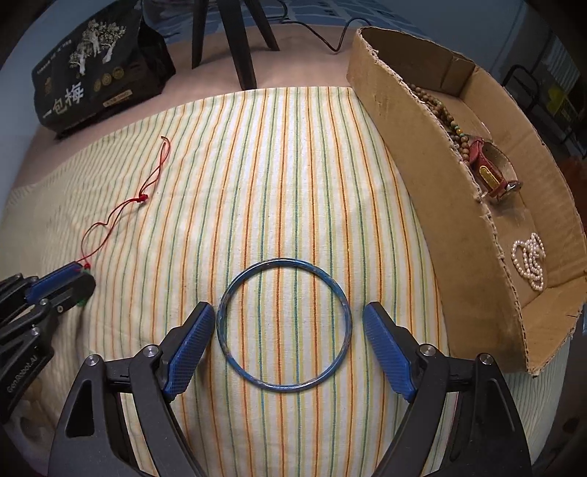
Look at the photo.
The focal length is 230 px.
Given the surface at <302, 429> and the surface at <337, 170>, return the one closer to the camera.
The surface at <302, 429> is closest.

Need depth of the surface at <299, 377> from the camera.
It's about 10.2 centimeters away.

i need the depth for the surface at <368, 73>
Somewhere near 11.6 centimeters.

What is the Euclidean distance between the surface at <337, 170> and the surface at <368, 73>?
Roughly 7.8 centimeters.

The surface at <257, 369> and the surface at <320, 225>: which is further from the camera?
The surface at <320, 225>.

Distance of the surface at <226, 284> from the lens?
Close to 11.8 centimeters.

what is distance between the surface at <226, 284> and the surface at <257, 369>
It comes to 4.8 centimeters.

